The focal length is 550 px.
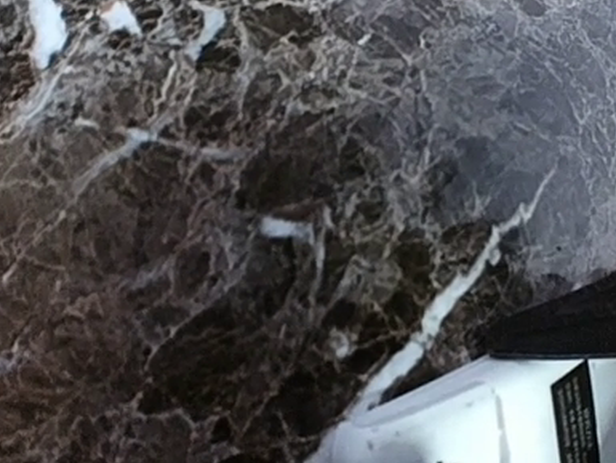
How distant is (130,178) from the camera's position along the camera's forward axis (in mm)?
90

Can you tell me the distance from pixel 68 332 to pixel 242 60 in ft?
0.191

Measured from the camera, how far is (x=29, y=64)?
8.1 cm

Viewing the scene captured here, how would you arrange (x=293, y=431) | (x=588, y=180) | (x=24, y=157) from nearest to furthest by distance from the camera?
(x=24, y=157)
(x=293, y=431)
(x=588, y=180)

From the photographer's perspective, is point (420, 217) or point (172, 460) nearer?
point (172, 460)

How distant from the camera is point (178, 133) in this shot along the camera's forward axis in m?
0.094

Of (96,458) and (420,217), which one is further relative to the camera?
(420,217)

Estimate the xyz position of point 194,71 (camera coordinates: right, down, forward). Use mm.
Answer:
(-21, -29, 96)

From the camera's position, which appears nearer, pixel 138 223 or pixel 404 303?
pixel 138 223

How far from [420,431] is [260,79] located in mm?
72

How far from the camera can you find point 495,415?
105 mm

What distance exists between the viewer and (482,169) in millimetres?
131

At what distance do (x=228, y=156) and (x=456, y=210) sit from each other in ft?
0.187

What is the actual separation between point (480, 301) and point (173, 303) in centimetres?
7.5

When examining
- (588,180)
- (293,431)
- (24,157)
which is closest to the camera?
(24,157)

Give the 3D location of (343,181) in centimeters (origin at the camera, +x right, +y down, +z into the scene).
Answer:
(0.7, -1.0, 11.1)

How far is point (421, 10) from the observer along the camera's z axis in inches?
4.88

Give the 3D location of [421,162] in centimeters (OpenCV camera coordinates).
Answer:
(2.6, -1.5, 12.1)

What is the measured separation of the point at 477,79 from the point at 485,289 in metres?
0.053

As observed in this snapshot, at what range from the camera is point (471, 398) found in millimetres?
103

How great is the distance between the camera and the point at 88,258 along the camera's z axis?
8.6 centimetres

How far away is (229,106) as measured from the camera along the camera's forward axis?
0.099 metres
